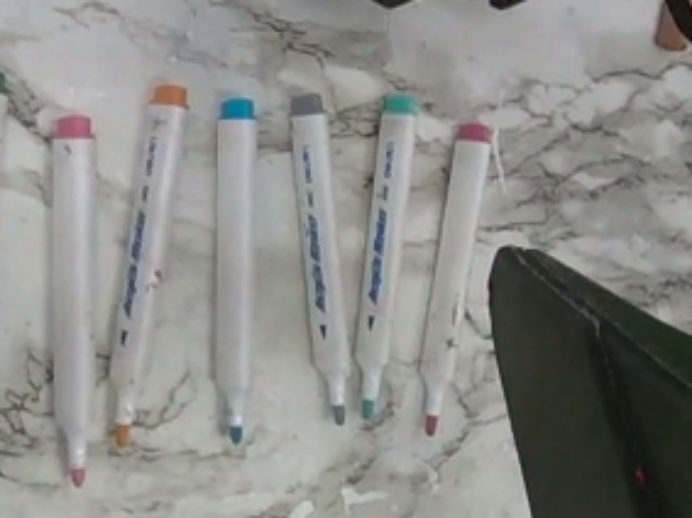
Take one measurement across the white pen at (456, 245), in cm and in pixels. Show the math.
True size ~ 11.2 cm
Edges: (425, 428), (478, 122)
Size in pixels = sqrt((478 - 425)**2 + (428 - 122)**2) = 311 px
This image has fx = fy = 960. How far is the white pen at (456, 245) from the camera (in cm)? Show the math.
Distance = focal length * true size / size in pixels = 960 * 11.2 / 311 = 34.6 cm
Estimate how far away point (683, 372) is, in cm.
9.4
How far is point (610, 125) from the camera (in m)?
0.387
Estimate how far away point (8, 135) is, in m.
0.288
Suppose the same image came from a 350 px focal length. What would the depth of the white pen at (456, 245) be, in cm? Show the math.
Distance = focal length * true size / size in pixels = 350 * 11.2 / 311 = 12.6 cm
